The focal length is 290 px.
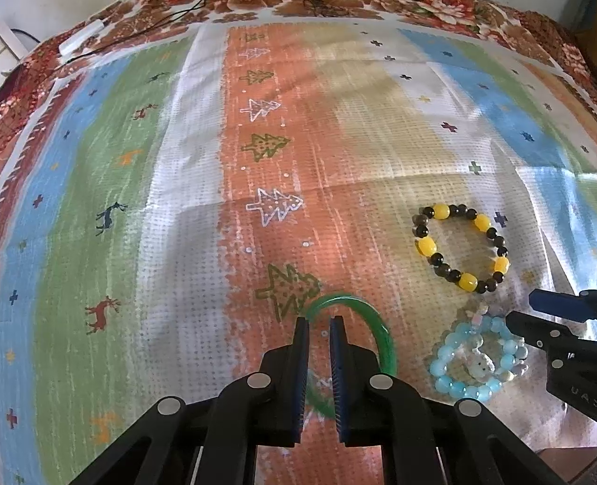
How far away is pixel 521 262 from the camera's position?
0.612ft

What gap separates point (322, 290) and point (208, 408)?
0.402ft

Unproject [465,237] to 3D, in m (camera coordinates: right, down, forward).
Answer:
(0.130, -0.005, 0.199)

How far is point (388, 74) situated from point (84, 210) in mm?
377

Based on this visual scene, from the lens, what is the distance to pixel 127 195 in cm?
21.9

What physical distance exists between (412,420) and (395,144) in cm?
24.0

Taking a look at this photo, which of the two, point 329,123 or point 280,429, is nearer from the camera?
point 280,429

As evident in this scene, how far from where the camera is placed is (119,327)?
164mm

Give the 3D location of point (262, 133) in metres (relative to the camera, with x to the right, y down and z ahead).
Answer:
(-0.035, -0.102, 0.256)

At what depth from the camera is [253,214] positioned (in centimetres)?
21.1

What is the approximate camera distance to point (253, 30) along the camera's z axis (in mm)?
388

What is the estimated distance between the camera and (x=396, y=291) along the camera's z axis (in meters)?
0.182

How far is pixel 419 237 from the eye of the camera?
0.653ft

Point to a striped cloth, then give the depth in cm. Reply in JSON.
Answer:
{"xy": [201, 210], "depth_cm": 21.3}

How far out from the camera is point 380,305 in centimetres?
17.8

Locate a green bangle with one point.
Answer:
[373, 325]

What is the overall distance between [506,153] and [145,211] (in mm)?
360

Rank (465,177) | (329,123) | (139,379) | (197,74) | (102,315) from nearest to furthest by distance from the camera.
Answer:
(139,379) → (102,315) → (465,177) → (329,123) → (197,74)

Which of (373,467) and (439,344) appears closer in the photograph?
(373,467)
